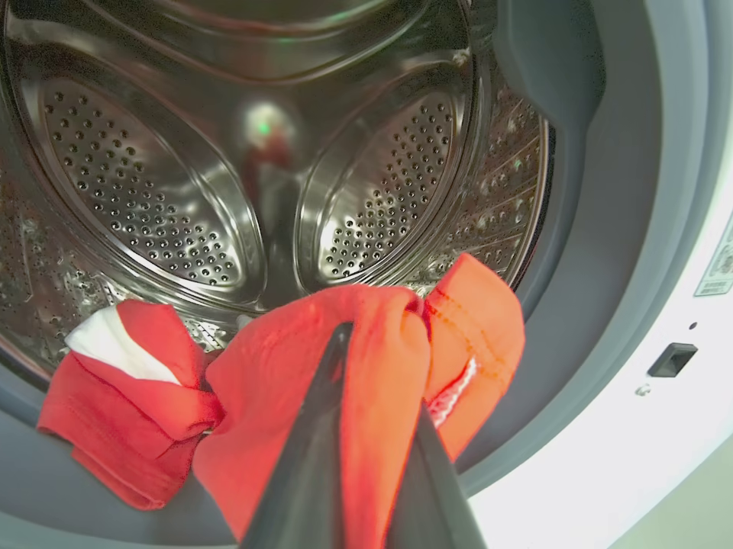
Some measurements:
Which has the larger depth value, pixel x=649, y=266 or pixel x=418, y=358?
Pixel x=649, y=266.
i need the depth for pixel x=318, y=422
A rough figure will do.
7cm.
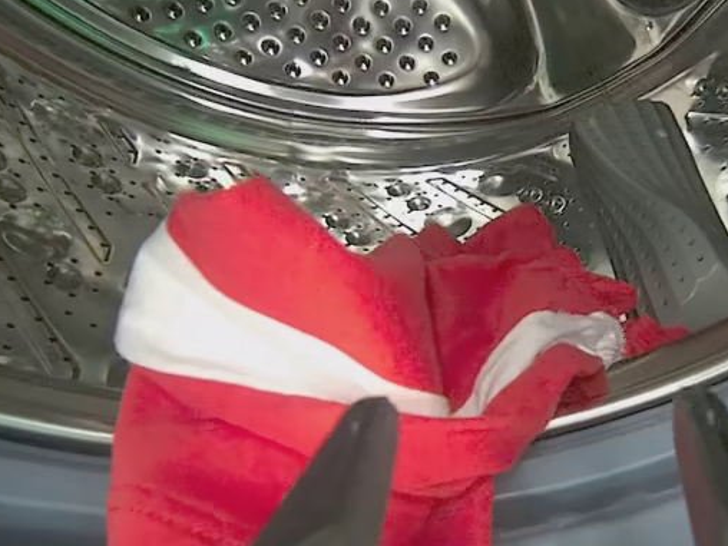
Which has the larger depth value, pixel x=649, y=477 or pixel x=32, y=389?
Pixel x=32, y=389.
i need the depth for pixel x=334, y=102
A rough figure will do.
43cm.
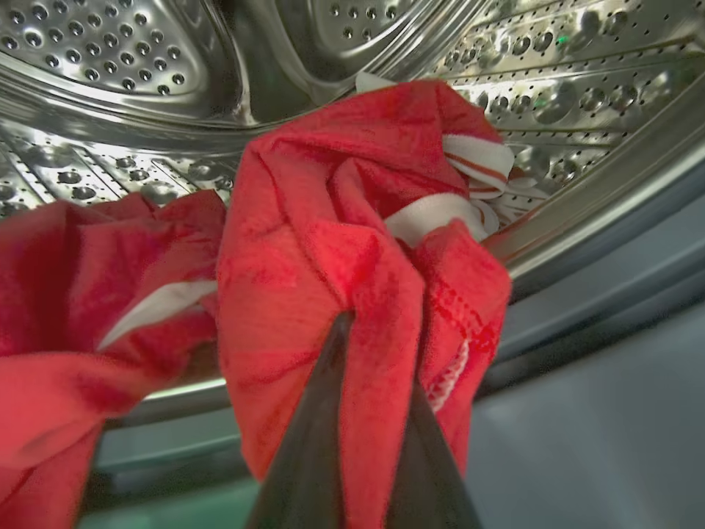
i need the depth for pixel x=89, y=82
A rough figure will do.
28cm.
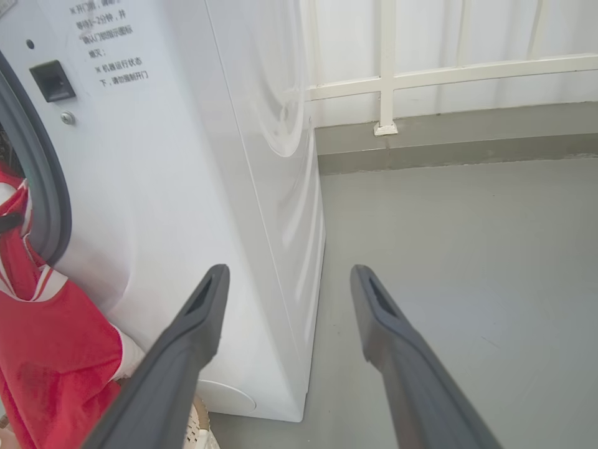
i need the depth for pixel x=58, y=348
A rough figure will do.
26cm.
